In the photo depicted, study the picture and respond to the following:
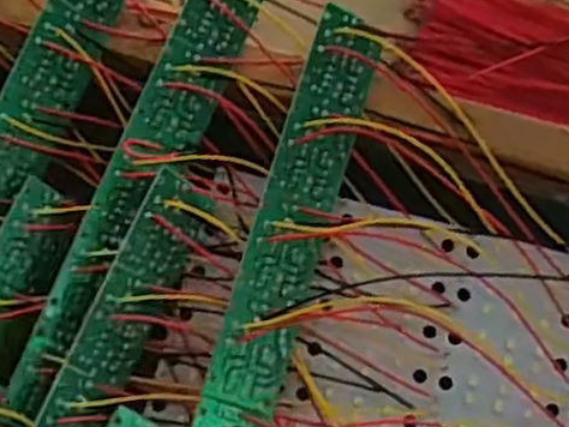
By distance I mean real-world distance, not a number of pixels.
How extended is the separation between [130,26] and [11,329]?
0.377 feet

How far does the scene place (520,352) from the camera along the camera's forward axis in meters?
0.307

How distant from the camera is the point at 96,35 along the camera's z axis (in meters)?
0.321

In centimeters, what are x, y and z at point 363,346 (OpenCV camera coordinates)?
(2.7, 4.5, 30.6)

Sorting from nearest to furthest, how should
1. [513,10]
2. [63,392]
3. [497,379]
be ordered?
1. [63,392]
2. [497,379]
3. [513,10]

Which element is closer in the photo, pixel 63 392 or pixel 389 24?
pixel 63 392

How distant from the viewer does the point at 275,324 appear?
289 millimetres

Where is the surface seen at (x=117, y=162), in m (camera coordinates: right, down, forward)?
(-0.056, -0.017, 0.301)

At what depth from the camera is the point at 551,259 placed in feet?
1.022

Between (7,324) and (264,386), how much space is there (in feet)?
0.291

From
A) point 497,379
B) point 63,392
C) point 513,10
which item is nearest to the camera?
point 63,392

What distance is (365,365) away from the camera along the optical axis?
1.000ft

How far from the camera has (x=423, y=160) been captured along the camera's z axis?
0.298 m

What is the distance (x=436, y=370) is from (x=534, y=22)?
0.133m

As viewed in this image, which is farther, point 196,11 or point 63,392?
point 196,11

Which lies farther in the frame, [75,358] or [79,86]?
[79,86]

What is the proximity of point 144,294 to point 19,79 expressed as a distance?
8.6 centimetres

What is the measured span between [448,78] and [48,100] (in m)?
0.143

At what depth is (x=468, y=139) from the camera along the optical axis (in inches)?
12.04

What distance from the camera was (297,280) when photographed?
29.9cm

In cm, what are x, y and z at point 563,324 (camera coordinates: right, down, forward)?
(9.6, 3.8, 31.2)

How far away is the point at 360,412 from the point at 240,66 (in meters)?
0.127

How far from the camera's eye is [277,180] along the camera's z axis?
30.0 cm
